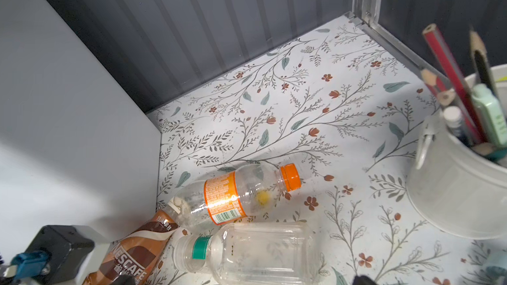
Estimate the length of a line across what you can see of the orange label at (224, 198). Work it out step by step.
Real size ≈ 4.0 cm
Edges: (206, 203), (238, 195)
Size in the image = sqrt((238 - 206)^2 + (203 - 195)^2) = 33 px
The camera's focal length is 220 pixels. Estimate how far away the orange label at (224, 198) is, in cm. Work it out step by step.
Depth = focal length * real size / size in the image = 220 * 4.0 / 33 = 26.7 cm
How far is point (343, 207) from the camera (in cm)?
26.4
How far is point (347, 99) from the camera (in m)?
0.339
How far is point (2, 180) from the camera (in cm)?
19.9
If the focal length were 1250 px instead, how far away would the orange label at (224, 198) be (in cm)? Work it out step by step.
Depth = focal length * real size / size in the image = 1250 * 4.0 / 33 = 151.5 cm
